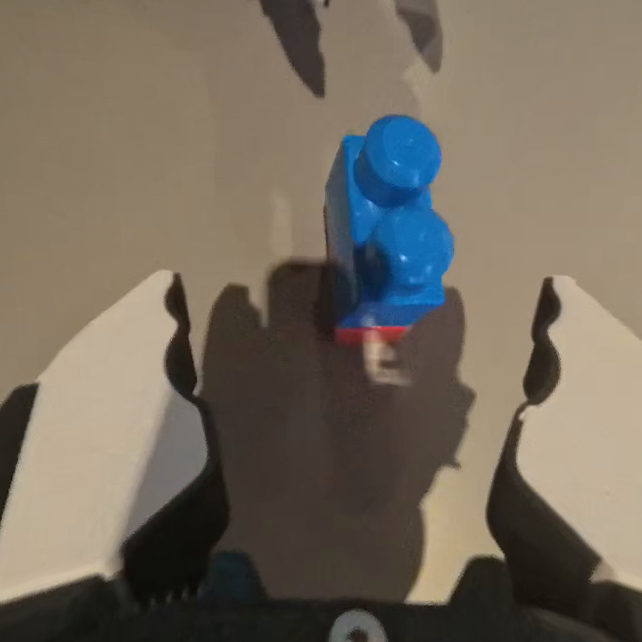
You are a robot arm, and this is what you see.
Q: Which is nearer to the camera, would you say: the surface at x=158, y=415 or the surface at x=167, y=159? Tell me briefly.
A: The closer one is the surface at x=158, y=415.
Q: How far off is the surface at x=87, y=313 from whoever took this picture? Tell me briefly.
A: Roughly 251 millimetres from the viewpoint.
Q: Can you tell how far the surface at x=578, y=61 is from the camera? Tell me briefly.
A: Maybe 272 millimetres.
Q: From this vantage point, how far off is the surface at x=379, y=488? Tell me briefly.
A: I'd estimate 229 millimetres.
